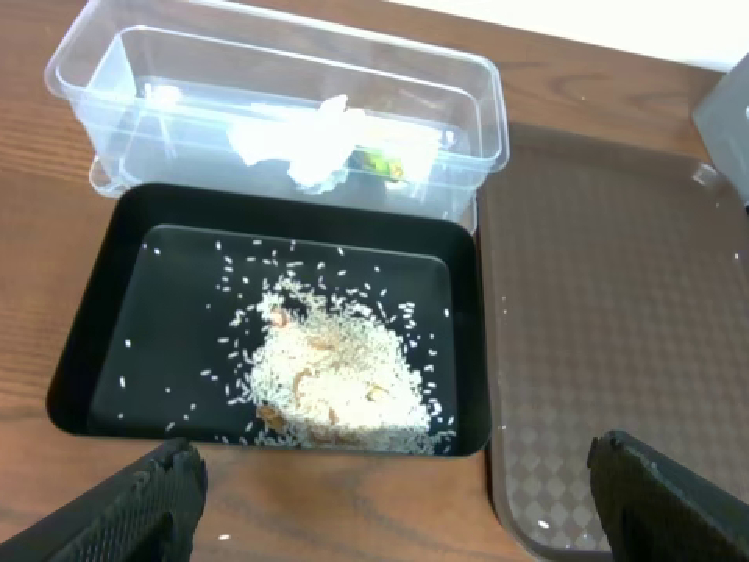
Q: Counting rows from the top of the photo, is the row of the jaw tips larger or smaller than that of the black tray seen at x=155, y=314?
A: larger
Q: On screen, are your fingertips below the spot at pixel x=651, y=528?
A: no
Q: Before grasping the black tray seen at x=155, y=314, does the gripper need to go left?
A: yes
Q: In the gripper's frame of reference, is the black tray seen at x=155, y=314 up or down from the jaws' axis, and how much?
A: down 4 inches
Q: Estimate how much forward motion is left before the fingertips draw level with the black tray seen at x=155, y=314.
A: about 10 inches
